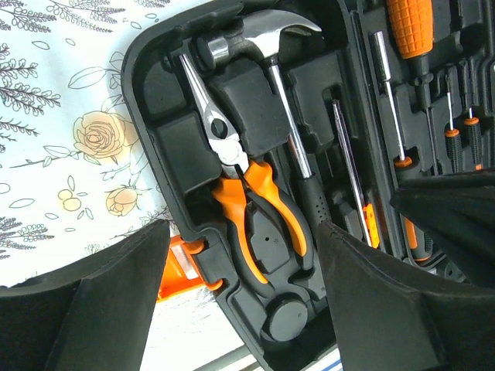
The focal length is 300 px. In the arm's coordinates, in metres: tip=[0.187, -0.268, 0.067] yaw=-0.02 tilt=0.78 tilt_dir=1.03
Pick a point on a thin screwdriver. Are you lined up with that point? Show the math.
Thin screwdriver: pixel (352, 170)
Where the gripper would land if lowered straight down: (215, 208)
Error right in the image ≈ 0.102 m
Error up in the image ≈ 0.017 m
Image right, in the arm's axes = (cos(yaw), sin(yaw)) = (cos(-0.02), sin(-0.02)) = (1.000, -0.020)
Image up, in the arm's axes = (-sin(yaw), cos(yaw)) = (0.020, 1.000)
Move = error right * image right + error up * image up = 0.102 * (1.000, -0.020) + 0.017 * (0.020, 1.000) = (0.102, 0.015) m
Goal = tip + move = (0.187, -0.268) + (0.102, 0.015) = (0.289, -0.253) m
Length of the move = sqrt(0.102^2 + 0.015^2) = 0.103 m
Lined up (within 0.02 m)? 0.103 >= 0.02, so no
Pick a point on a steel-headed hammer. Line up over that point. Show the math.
Steel-headed hammer: pixel (267, 39)
Where the gripper would land if lowered straight down: (215, 208)
Error right in the image ≈ 0.031 m
Error up in the image ≈ 0.098 m
Image right, in the arm's axes = (cos(yaw), sin(yaw)) = (cos(-0.02), sin(-0.02)) = (1.000, -0.020)
Image up, in the arm's axes = (-sin(yaw), cos(yaw)) = (0.020, 1.000)
Move = error right * image right + error up * image up = 0.031 * (1.000, -0.020) + 0.098 * (0.020, 1.000) = (0.033, 0.097) m
Goal = tip + move = (0.187, -0.268) + (0.033, 0.097) = (0.220, -0.171) m
Length of the move = sqrt(0.033^2 + 0.097^2) = 0.102 m
Lined up to begin with (within 0.02 m)? 0.102 >= 0.02, so no
